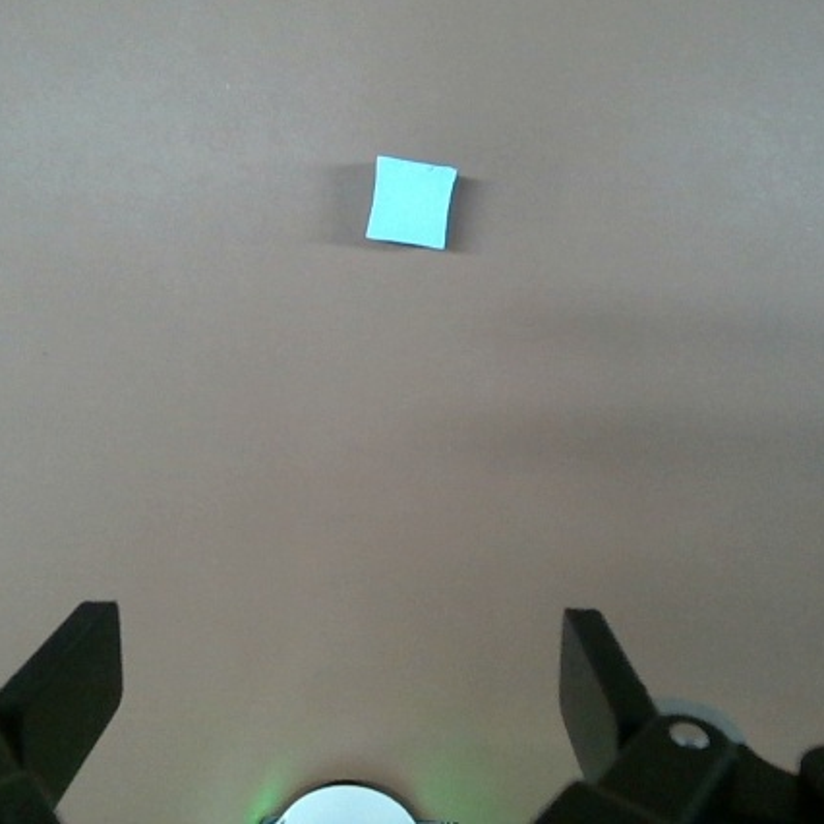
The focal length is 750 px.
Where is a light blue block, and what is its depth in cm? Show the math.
Pixel: (411, 206)
Opposite edges: (405, 242), (417, 164)
Apparent size = √((417 − 405)² + (242 − 164)²) = 79 px
Physical size ≈ 5.6 cm
Distance from the camera = focal length × physical size / apparent size = 750 × 5.6 / 79 = 53.2 cm
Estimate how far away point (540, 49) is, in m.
0.572
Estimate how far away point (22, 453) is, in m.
0.639
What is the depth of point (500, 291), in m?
0.607
